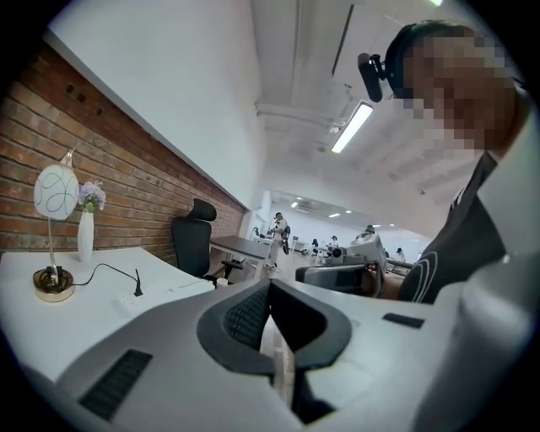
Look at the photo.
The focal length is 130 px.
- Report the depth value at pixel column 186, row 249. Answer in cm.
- About 90.6 centimeters.
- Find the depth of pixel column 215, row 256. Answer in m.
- Looks like 2.037 meters.
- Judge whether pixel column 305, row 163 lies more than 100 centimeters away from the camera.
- yes
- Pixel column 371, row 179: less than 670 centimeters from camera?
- yes
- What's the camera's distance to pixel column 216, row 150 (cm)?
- Estimated at 105.4 centimeters.
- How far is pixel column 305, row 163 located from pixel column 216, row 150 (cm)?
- Roughly 269.6 centimeters.
